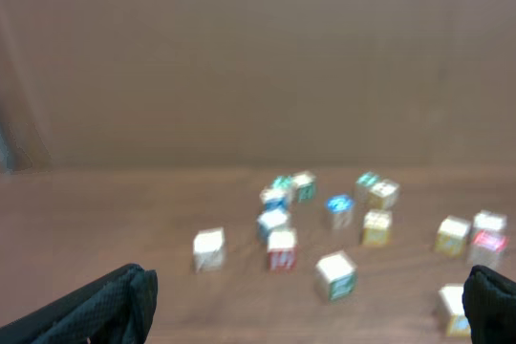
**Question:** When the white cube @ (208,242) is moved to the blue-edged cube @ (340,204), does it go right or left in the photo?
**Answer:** right

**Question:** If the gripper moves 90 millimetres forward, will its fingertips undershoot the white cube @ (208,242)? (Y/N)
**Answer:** Y

